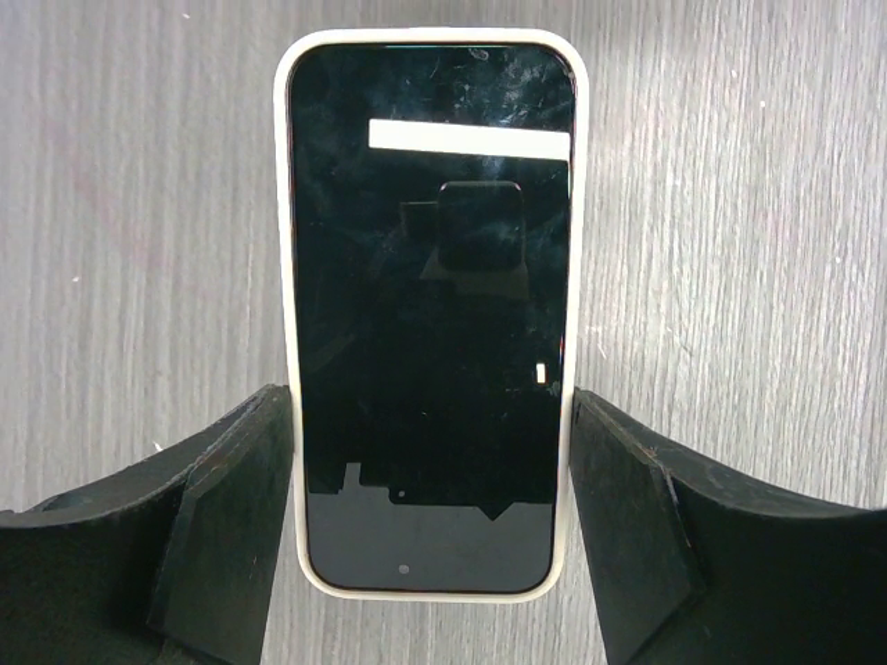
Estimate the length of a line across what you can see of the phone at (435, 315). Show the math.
Real size ≈ 7.4 cm
Endpoints: (284, 315), (578, 315)
Apparent size = 578 − 284 = 294 px
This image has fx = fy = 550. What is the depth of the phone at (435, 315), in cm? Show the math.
Depth = focal length × real size / apparent size = 550 × 7.4 / 294 = 13.8 cm
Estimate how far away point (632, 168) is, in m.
0.245
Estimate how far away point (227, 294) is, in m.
0.281
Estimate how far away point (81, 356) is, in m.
0.297
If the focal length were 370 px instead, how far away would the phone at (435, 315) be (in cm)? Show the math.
Depth = focal length × real size / apparent size = 370 × 7.4 / 294 = 9.3 cm
